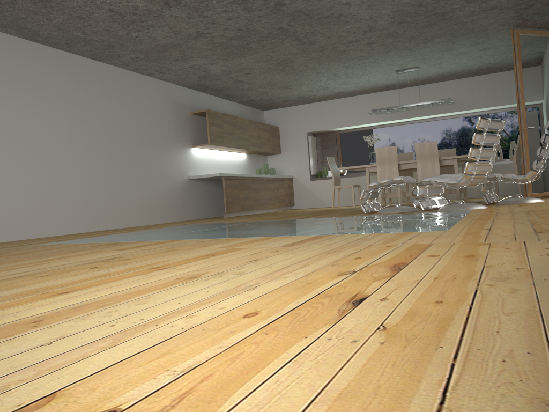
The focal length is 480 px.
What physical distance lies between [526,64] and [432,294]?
673 cm

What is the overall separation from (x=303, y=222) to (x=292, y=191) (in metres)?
6.25

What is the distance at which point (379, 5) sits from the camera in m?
5.59

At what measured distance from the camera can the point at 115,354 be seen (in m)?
0.87

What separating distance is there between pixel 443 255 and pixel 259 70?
6.61 metres

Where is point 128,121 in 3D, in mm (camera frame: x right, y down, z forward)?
(-2262, -1091, 7386)

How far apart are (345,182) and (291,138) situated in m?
1.69

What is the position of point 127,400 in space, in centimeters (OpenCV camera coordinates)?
(-20, 29, 66)

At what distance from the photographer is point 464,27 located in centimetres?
656

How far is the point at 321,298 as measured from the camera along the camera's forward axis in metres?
1.22

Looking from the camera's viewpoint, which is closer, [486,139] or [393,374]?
[393,374]

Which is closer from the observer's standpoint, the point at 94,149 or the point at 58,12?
the point at 58,12

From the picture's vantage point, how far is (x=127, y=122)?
7361mm

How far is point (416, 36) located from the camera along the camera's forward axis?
6802mm

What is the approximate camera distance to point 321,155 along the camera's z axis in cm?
1142

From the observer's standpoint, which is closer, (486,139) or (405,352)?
(405,352)

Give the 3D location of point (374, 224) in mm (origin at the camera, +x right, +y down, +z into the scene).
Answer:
(821, 269, 3902)

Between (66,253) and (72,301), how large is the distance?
196 cm

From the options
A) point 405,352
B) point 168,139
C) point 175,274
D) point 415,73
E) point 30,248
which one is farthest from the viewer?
point 415,73

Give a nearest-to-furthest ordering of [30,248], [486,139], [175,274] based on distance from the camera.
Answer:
[175,274]
[30,248]
[486,139]

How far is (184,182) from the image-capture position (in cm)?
856

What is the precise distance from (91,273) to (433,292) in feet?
4.81

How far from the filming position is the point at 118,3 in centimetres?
503
